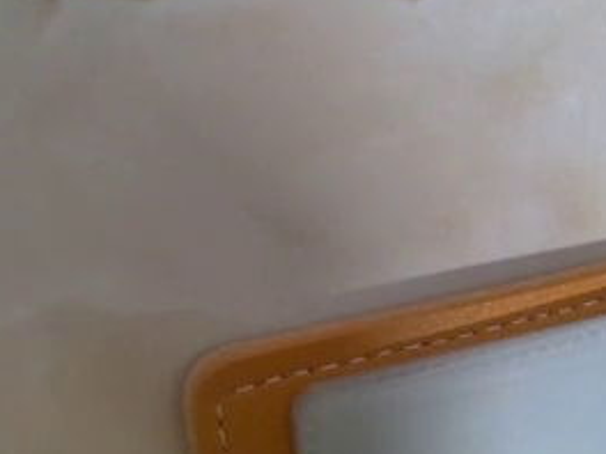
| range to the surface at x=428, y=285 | 95 millimeters |
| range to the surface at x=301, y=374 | 91 millimeters |
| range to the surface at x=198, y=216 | 86 millimeters |
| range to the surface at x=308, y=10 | 85 millimeters |
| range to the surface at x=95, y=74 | 80 millimeters |
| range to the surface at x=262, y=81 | 85 millimeters |
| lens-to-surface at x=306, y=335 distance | 92 millimeters |
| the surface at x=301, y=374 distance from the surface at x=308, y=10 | 36 millimeters |
